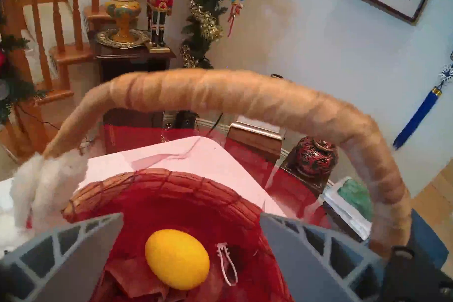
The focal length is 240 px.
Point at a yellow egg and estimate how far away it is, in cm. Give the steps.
Pixel: (177, 258)
Edges: (147, 239), (206, 278)
Size in pixels = sqrt((206 - 147)^2 + (278 - 239)^2) = 71 px
Actual size ≈ 5.4 cm
Depth = focal length * actual size / size in pixels = 240 * 5.4 / 71 = 18.3 cm
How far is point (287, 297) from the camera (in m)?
0.172
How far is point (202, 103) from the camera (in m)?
0.080
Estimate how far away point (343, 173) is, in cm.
128.6
